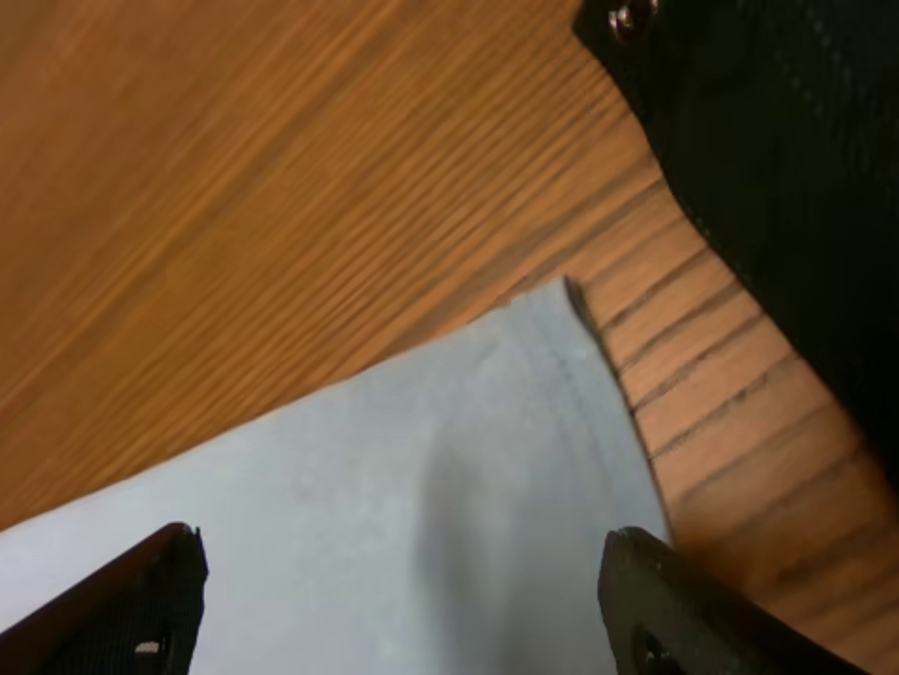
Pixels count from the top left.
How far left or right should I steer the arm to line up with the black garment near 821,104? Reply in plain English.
Taken left-right from the claw, the black garment near 821,104 is located 7.6 cm to the right.

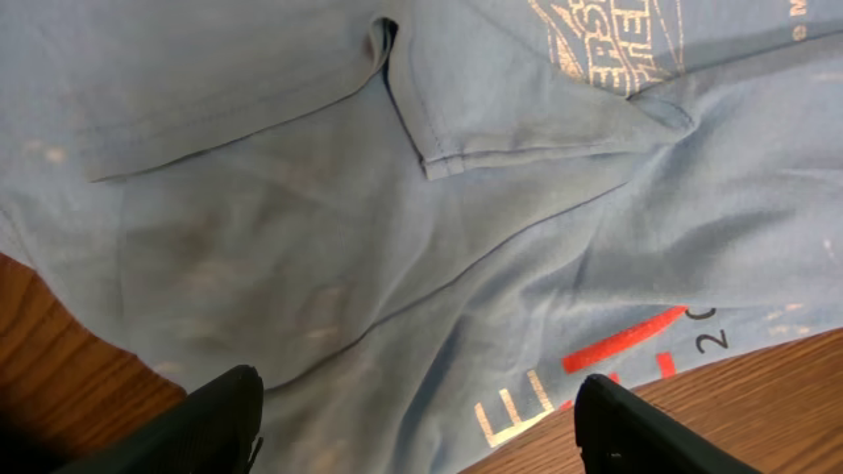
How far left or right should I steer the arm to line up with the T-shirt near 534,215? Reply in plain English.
Taken left-right from the claw, the T-shirt near 534,215 is located 4.7 cm to the right.

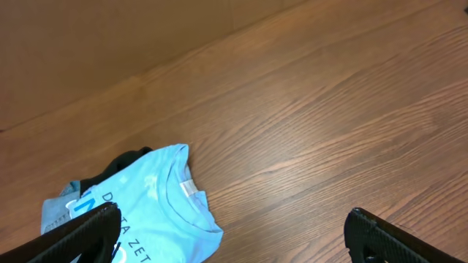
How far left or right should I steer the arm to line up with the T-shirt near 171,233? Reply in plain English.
Taken left-right from the claw, the T-shirt near 171,233 is located 10.7 cm to the left.

